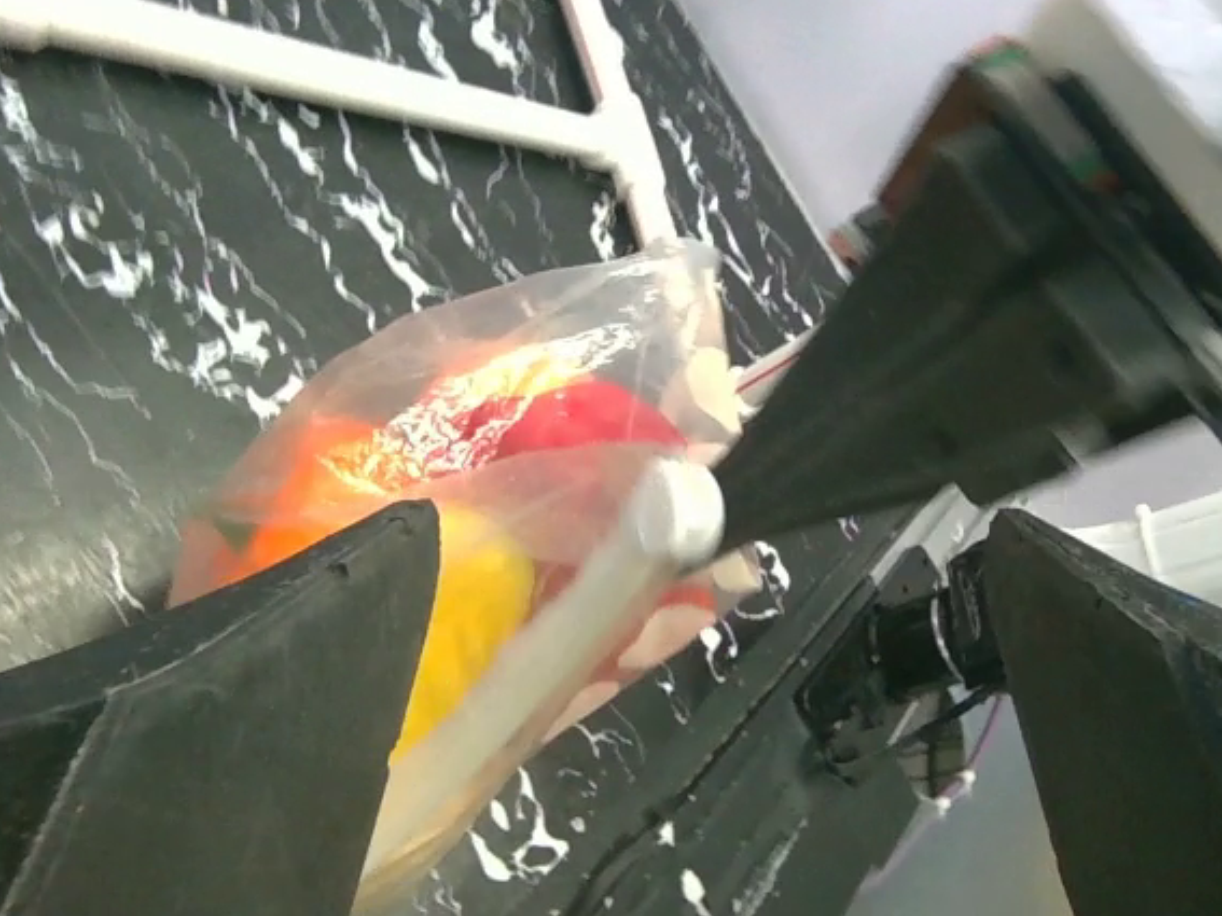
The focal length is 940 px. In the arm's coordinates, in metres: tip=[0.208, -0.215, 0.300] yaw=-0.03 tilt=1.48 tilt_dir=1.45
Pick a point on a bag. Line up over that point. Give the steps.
Bag: pixel (393, 425)
Spot straight below the gripper: (145, 777)
Offset right in the image ≈ -0.010 m (as if seen from straight overhead; perspective puts the point's pixel right of the landing spot)
Offset up in the image ≈ 0.064 m
Image right, in the arm's axes = (cos(yaw), sin(yaw)) = (cos(-0.03), sin(-0.03)) = (1.000, -0.030)
Image up, in the arm's axes = (-sin(yaw), cos(yaw)) = (0.030, 1.000)
Move = offset right × image right + offset up × image up = -0.010 × (1.000, -0.030) + 0.064 × (0.030, 1.000) = (-0.008, 0.064) m
Goal = tip + move = (0.208, -0.215) + (-0.008, 0.064) = (0.200, -0.151) m
Length of the move = √((-0.008)² + 0.064²) = 0.064 m
Lined up before the move (within 0.02 m)? 0.064 ≥ 0.02, so no
